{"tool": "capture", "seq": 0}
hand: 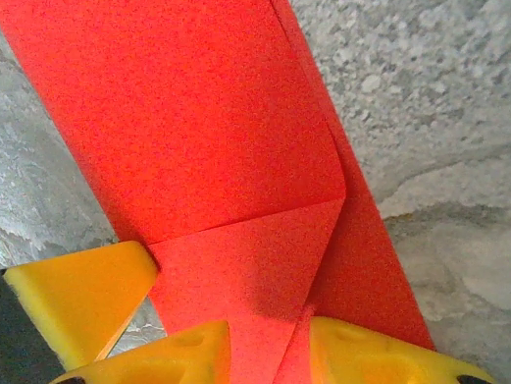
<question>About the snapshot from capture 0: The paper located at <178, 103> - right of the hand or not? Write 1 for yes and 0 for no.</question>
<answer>0</answer>
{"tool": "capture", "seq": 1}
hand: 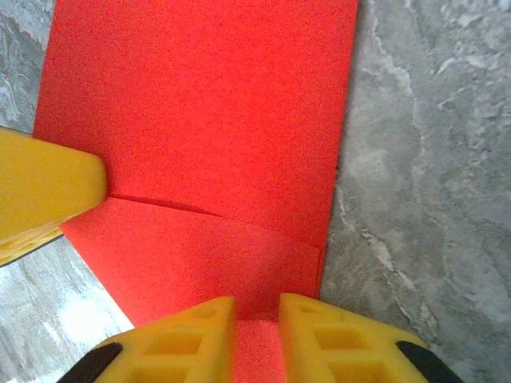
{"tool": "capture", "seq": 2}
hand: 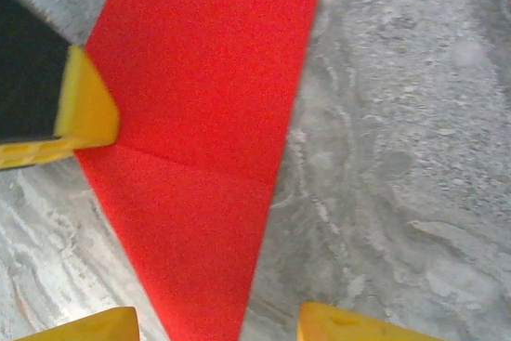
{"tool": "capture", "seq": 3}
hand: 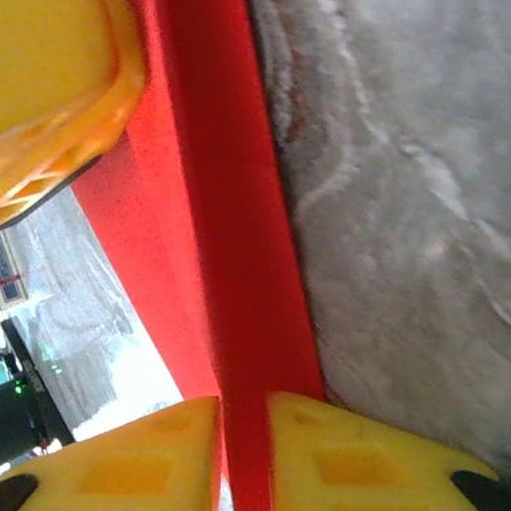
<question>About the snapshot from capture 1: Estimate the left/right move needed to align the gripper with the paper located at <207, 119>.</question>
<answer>I'd say 1.5 centimeters to the left.</answer>
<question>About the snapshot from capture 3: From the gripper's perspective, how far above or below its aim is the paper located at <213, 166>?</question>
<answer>Nudge it 4.6 centimeters up.</answer>
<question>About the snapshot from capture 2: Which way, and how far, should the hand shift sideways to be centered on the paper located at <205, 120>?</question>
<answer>It's 0.5 centimeters to the left.</answer>
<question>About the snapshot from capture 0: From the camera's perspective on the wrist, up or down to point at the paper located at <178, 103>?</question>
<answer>It's up.</answer>
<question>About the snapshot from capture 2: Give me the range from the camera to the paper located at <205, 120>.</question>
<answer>Depth: 16.3 centimeters.</answer>
